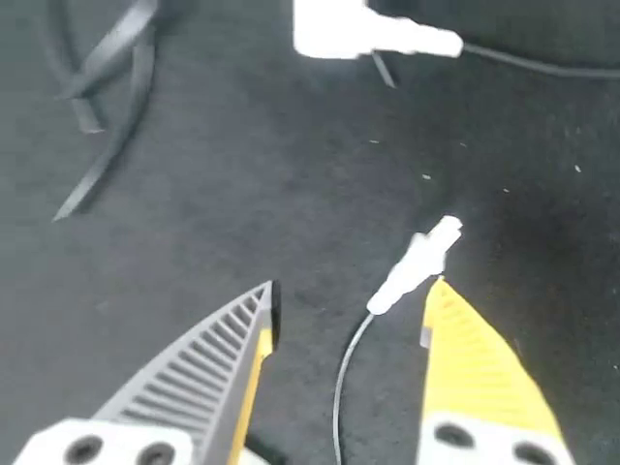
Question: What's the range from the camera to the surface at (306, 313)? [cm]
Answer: 20.9 centimeters, roughly.

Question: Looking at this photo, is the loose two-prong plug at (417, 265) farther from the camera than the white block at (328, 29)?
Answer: yes

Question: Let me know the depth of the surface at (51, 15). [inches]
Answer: It's roughly 7.8 inches from the lens.

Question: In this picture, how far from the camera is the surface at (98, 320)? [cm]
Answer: Roughly 22.6 centimeters.

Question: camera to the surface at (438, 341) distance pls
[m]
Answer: 0.103 meters or so.

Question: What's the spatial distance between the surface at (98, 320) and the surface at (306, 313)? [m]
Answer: Around 0.108 meters.

